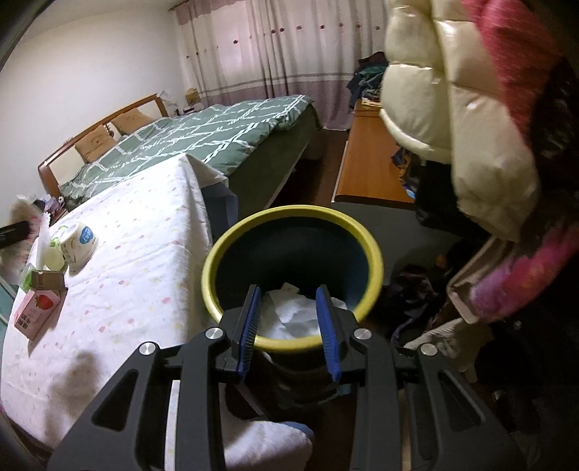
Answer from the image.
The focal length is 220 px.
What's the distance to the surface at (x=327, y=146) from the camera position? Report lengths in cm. 229.6 centimetres or so.
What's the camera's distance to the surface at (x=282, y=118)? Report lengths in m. Its depth is about 1.257 metres.
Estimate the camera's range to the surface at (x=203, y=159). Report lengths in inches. 34.3 inches, roughly.
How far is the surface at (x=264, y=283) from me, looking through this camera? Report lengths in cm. The surface at (x=264, y=283) sits about 40.5 centimetres away.
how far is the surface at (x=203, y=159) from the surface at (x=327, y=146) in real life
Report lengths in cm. Estimated: 176.7 centimetres.
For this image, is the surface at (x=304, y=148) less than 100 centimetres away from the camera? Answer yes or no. no
